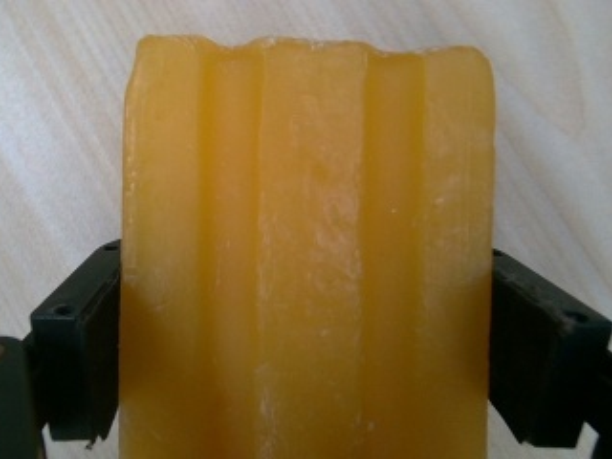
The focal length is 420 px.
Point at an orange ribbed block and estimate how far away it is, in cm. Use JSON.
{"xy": [308, 146], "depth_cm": 7.2}
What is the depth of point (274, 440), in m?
0.072
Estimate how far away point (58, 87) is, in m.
0.105
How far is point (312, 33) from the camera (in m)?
0.106
